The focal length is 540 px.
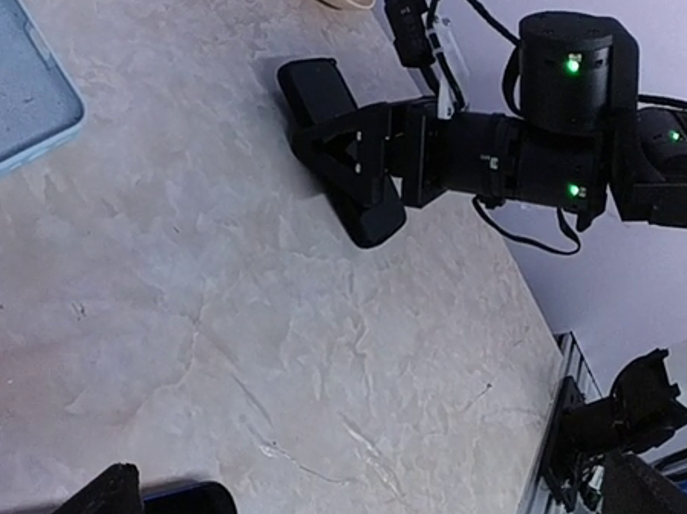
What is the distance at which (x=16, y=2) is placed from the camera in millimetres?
221

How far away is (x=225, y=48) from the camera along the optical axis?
37.2 centimetres

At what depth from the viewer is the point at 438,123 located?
34.0 centimetres

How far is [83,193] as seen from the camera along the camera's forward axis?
232mm

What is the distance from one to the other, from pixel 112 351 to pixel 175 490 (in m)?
0.06

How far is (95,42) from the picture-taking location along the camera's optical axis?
271 millimetres

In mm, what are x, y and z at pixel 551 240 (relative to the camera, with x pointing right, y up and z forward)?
(289, 21, 715)

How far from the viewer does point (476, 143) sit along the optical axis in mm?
333

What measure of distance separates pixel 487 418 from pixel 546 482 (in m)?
0.12

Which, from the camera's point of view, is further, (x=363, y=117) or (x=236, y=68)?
(x=236, y=68)

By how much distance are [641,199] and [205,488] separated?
286 millimetres

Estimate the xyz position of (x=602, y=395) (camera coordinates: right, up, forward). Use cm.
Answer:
(39.2, -21.6, 74.4)

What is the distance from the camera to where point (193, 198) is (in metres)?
0.29

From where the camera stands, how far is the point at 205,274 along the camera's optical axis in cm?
27.4

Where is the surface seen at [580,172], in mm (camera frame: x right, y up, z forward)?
(147, 52, 310)

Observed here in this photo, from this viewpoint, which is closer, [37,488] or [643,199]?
[37,488]

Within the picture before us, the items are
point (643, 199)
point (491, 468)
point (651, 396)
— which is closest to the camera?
point (643, 199)

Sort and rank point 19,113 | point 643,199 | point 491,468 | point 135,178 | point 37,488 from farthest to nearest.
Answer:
point 491,468 > point 643,199 > point 135,178 > point 19,113 > point 37,488

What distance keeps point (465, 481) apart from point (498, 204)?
205mm

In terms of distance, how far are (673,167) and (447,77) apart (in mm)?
157

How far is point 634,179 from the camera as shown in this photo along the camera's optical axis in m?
0.29

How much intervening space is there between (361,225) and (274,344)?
0.13 metres

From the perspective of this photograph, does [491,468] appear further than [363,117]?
Yes
